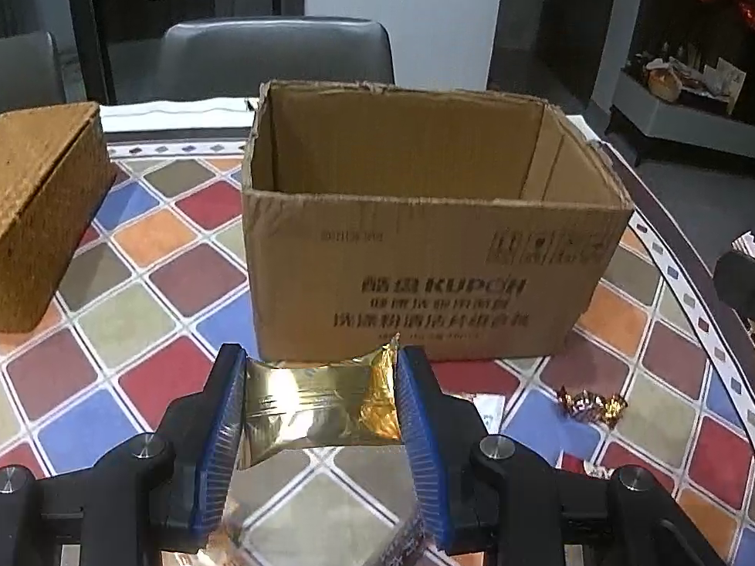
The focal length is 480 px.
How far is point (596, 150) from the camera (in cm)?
28.1
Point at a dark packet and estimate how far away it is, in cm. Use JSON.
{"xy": [393, 559], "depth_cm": 21.2}
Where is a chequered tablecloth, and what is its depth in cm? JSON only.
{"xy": [18, 408], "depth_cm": 28.6}
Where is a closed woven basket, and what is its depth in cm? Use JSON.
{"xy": [3, 215], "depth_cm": 31.4}
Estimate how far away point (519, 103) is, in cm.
34.3
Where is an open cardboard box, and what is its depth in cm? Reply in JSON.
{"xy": [428, 246], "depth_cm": 25.2}
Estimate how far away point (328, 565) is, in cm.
22.3
